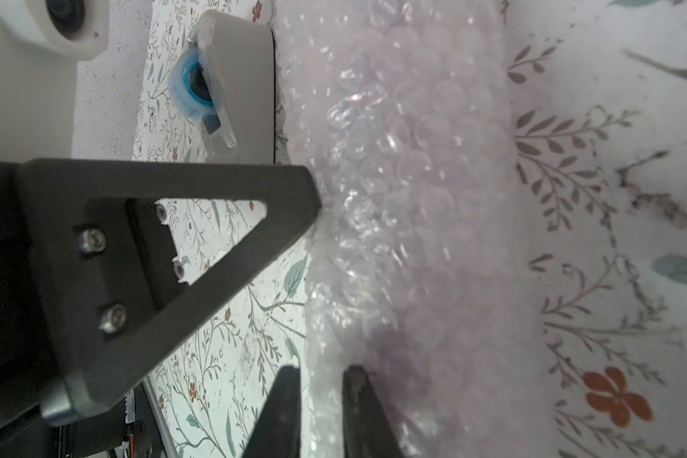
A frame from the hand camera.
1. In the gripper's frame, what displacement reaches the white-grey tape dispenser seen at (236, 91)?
0.060 m left; 0.031 m up; 0.180 m forward
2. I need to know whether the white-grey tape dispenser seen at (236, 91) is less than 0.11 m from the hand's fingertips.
No
